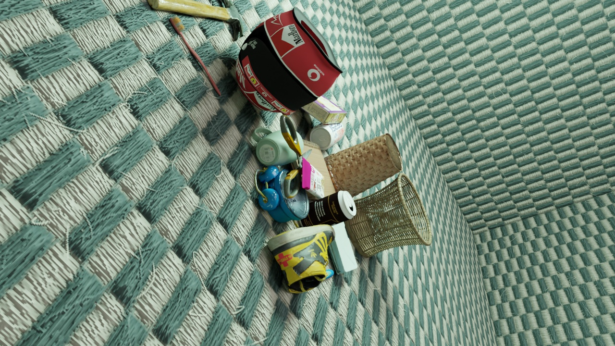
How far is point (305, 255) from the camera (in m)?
0.915
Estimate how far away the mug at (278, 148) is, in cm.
102.5
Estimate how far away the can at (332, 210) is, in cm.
106.0
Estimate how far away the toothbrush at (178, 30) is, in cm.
93.3
